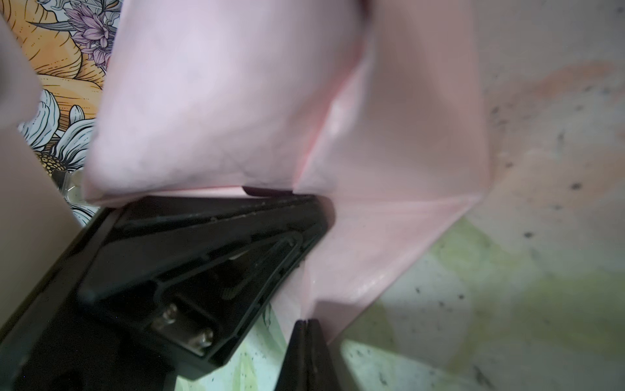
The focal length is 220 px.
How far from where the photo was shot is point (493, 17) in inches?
2.73

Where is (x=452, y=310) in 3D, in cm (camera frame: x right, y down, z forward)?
(4.4, 2.9, 6.6)

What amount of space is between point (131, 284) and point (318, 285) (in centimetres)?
6.8

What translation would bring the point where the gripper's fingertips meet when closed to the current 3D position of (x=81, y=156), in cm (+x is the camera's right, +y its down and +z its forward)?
(-50.7, -15.8, 40.0)

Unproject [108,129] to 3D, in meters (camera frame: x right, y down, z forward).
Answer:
(-0.060, -0.022, 0.067)

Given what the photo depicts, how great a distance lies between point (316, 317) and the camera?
97 millimetres

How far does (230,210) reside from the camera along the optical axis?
83mm

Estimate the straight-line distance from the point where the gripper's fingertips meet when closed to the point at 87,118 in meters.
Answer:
0.69

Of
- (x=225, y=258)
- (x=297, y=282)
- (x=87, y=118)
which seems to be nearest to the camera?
(x=225, y=258)

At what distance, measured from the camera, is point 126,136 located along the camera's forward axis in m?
0.07

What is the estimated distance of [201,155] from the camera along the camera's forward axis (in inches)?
2.47

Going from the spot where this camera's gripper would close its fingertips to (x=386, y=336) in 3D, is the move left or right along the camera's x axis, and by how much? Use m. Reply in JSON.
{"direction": "right", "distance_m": 0.030}

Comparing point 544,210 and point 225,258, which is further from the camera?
point 225,258

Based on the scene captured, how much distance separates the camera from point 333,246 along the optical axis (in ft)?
0.32

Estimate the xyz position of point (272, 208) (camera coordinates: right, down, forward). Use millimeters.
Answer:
(-14, 1, 87)

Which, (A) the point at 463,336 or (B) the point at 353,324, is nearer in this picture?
(A) the point at 463,336

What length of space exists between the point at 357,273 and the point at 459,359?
38 mm

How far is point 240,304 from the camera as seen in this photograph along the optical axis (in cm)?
9.8

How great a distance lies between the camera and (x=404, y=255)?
7.7 centimetres

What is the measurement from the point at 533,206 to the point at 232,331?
0.11m

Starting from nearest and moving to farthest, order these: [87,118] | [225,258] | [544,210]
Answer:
1. [544,210]
2. [225,258]
3. [87,118]

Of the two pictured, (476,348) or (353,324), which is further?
(353,324)

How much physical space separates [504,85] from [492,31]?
0.02 meters

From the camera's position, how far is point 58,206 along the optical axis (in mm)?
85

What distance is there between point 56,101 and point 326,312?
2.310 feet

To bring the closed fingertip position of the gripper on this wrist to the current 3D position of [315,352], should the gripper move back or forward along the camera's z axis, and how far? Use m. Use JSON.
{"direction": "back", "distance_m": 0.021}

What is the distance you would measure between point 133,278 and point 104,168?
0.125ft
